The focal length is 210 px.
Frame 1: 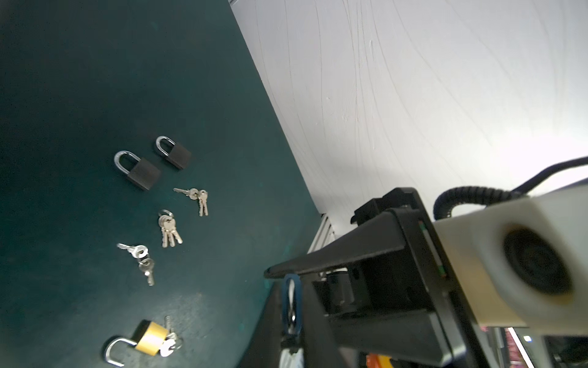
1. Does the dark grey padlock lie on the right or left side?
left
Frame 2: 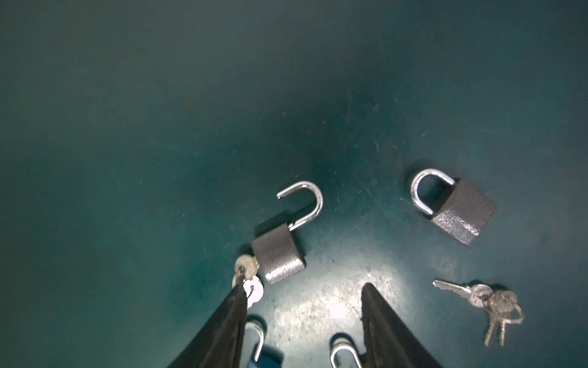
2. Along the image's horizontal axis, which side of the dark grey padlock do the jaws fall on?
left
